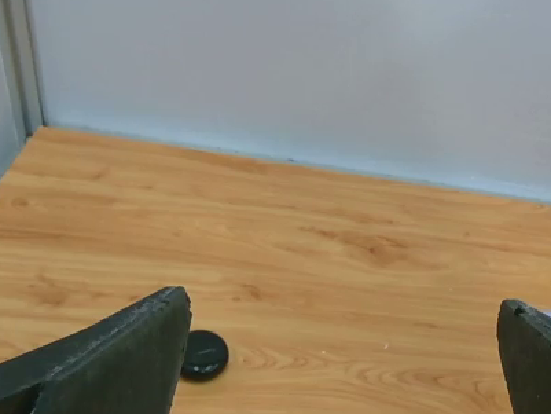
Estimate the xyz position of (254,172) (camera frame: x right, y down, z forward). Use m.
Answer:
(-0.025, -0.044, 0.719)

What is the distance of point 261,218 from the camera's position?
2.125 feet

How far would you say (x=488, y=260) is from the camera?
2.104ft

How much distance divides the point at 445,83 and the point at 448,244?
213 mm

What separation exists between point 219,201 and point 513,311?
548 mm

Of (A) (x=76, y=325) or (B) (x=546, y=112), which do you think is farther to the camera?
(B) (x=546, y=112)

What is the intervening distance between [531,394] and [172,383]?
0.291 feet

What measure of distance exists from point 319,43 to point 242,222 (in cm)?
24.2

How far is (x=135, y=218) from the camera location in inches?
24.35

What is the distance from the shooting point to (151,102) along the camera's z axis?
74.1cm

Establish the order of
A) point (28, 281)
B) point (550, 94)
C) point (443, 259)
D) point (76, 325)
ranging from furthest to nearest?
point (550, 94), point (443, 259), point (28, 281), point (76, 325)

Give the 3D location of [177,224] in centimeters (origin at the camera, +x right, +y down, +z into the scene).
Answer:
(-10.8, 2.1, 61.9)

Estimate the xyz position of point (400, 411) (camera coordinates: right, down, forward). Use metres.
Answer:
(0.111, 0.183, 0.459)

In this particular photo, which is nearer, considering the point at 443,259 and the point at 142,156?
the point at 443,259

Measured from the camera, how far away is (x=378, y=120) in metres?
0.73

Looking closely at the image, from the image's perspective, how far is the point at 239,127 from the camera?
755 mm

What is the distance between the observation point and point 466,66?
26.65 inches

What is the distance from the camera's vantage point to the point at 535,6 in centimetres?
62.4

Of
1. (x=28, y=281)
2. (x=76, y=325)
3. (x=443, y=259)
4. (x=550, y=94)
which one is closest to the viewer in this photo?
(x=76, y=325)

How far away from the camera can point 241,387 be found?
0.46 metres

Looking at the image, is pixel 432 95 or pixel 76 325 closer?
pixel 76 325

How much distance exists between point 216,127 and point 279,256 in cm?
24.3

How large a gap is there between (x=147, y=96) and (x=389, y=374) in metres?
0.47
